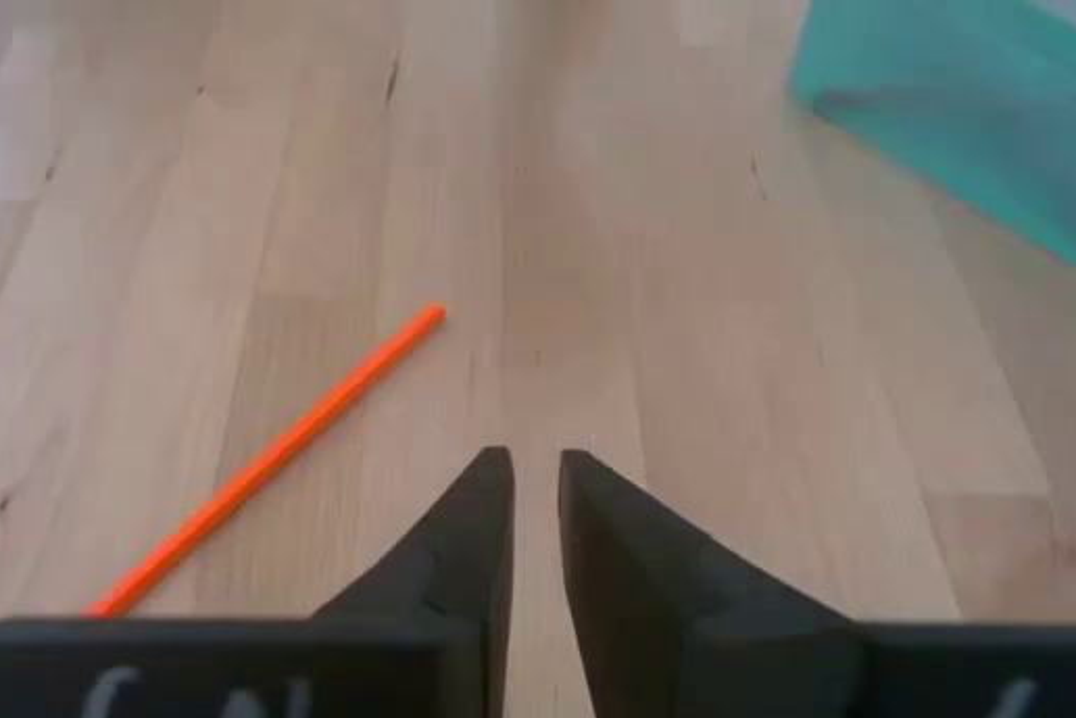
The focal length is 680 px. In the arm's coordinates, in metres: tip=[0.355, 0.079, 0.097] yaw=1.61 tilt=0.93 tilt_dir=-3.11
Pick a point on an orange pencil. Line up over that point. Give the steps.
Orange pencil: pixel (142, 577)
Spot straight below the gripper: (510, 633)
Error right in the image ≈ -0.109 m
Error up in the image ≈ 0.013 m
Image right, in the arm's axes = (cos(yaw), sin(yaw)) = (cos(1.61), sin(1.61)) = (-0.039, 0.999)
Image up, in the arm's axes = (-sin(yaw), cos(yaw)) = (-0.999, -0.039)
Move = error right × image right + error up × image up = -0.109 × (-0.039, 0.999) + 0.013 × (-0.999, -0.039) = (-0.009, -0.109) m
Goal = tip + move = (0.355, 0.079) + (-0.009, -0.109) = (0.346, -0.030) m
Distance to move = √((-0.009)² + (-0.109)²) = 0.109 m
Lined up already (within 0.02 m)? 0.109 ≥ 0.02, so no
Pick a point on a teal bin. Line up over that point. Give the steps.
Teal bin: pixel (976, 84)
Spot straight below the gripper: (510, 633)
Error right in the image ≈ 0.188 m
Error up in the image ≈ 0.198 m
Image right, in the arm's axes = (cos(yaw), sin(yaw)) = (cos(1.61), sin(1.61)) = (-0.039, 0.999)
Image up, in the arm's axes = (-sin(yaw), cos(yaw)) = (-0.999, -0.039)
Move = error right × image right + error up × image up = 0.188 × (-0.039, 0.999) + 0.198 × (-0.999, -0.039) = (-0.205, 0.180) m
Goal = tip + move = (0.355, 0.079) + (-0.205, 0.180) = (0.150, 0.259) m
Distance to move = √((-0.205)² + 0.180²) = 0.273 m
Lined up already (within 0.02 m)? 0.273 ≥ 0.02, so no
